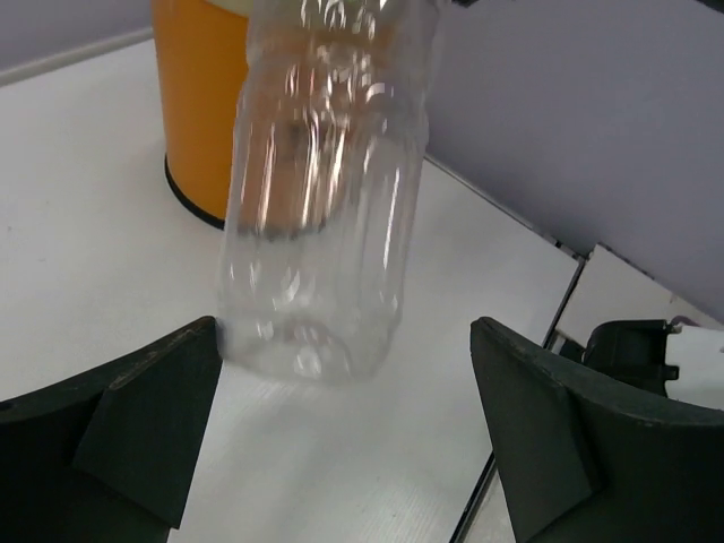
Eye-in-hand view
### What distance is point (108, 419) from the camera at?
84 millimeters

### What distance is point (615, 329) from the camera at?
379 millimeters

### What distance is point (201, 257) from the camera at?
464 millimeters

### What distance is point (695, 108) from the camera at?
490 millimeters

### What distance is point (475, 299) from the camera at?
532 millimeters

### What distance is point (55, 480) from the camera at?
70 millimeters

